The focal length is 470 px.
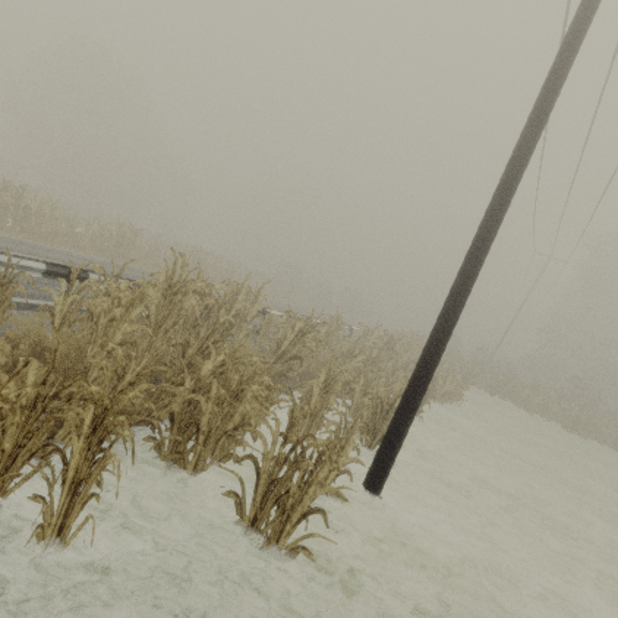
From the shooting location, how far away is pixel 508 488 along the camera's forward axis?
13061 millimetres

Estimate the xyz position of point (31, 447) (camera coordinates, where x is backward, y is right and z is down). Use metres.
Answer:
(-3.57, -2.25, 1.11)

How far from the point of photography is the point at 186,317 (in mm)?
7932

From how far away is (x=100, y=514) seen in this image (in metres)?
4.48

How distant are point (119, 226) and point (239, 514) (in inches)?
808

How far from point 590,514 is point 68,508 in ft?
48.0

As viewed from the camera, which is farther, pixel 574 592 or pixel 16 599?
pixel 574 592

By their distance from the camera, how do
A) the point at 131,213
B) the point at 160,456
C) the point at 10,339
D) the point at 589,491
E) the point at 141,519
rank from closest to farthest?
the point at 141,519 < the point at 160,456 < the point at 10,339 < the point at 589,491 < the point at 131,213

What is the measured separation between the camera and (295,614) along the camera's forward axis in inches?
176

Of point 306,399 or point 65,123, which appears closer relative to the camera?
point 306,399

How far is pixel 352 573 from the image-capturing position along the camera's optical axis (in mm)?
5607

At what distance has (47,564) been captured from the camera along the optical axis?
11.6 feet

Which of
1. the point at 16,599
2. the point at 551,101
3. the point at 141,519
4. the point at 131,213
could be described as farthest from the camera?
the point at 131,213

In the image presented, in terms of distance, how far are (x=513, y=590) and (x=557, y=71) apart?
285 inches

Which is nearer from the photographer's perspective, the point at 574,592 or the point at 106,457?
the point at 106,457

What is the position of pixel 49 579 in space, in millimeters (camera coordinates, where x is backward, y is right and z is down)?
(-3499, -2040, 2098)

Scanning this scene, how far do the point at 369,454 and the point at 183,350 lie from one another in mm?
4456

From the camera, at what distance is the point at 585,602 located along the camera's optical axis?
788cm

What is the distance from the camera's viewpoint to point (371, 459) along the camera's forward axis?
364 inches
